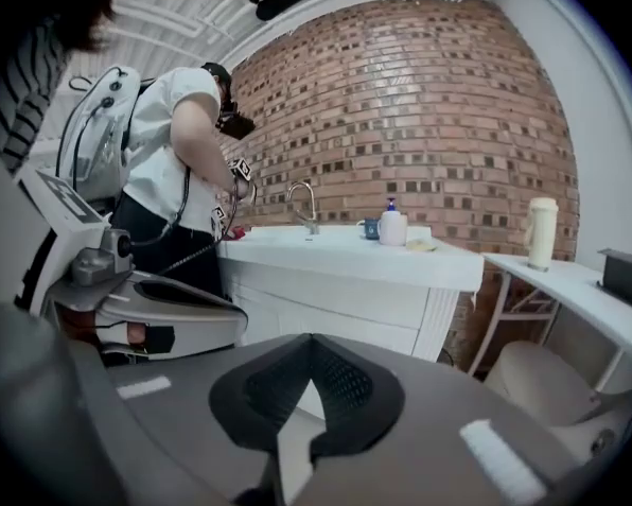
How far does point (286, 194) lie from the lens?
0.86 m

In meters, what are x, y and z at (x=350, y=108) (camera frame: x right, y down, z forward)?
(0.163, -0.673, 0.594)

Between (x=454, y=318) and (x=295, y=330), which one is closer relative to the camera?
(x=295, y=330)

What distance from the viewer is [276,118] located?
79.5cm

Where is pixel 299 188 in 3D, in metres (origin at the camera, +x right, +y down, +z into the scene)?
(-0.086, -0.342, 0.810)

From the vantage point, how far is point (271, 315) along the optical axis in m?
0.41

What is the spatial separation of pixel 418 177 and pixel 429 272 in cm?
54.1

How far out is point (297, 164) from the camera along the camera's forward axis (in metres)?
0.79

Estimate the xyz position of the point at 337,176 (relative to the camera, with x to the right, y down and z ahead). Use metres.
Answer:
(0.101, -0.354, 0.699)

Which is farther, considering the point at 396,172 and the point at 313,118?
the point at 313,118

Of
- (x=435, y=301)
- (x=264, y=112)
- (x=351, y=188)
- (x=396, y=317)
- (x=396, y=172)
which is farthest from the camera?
(x=264, y=112)

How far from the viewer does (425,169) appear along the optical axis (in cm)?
51.7

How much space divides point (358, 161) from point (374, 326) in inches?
25.76

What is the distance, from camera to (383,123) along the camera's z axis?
548 mm

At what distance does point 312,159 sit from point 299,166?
0.264 feet

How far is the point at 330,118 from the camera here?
65.0 centimetres

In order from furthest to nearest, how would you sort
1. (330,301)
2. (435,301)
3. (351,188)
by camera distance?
(351,188), (330,301), (435,301)

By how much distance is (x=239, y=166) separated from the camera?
0.47m

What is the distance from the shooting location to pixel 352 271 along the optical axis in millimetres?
240

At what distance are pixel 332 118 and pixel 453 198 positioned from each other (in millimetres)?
648

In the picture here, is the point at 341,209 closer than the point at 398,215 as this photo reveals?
No

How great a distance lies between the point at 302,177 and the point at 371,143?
14.68 inches

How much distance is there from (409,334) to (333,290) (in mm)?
164
